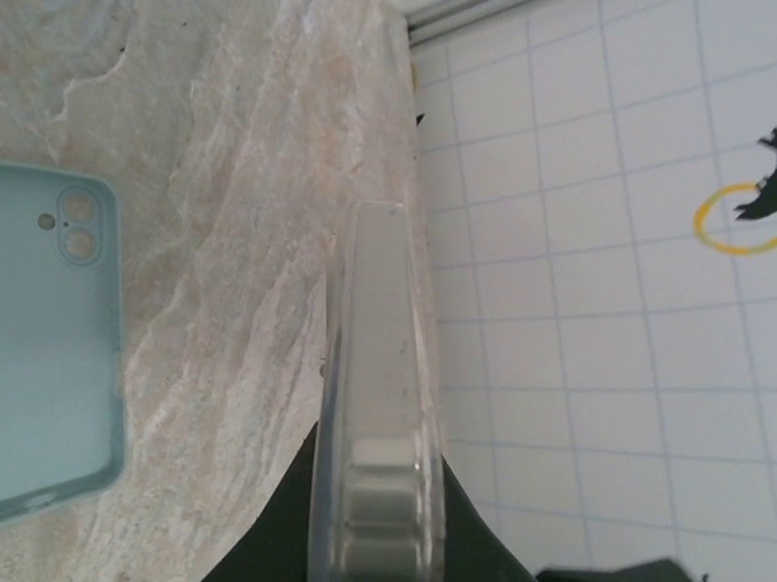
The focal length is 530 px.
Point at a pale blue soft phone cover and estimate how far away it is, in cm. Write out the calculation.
Location: (31, 433)
Edge pixels: (28, 166), (31, 511)
Span in pixels = sqrt((31 - 28)^2 + (511 - 166)^2) = 345 px
Real span ≈ 15.1 cm
Depth = focal length * real span / span in pixels = 530 * 15.1 / 345 = 23.2 cm
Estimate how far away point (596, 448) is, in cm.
54.9
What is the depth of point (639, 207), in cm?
53.0
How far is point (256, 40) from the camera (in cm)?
38.2
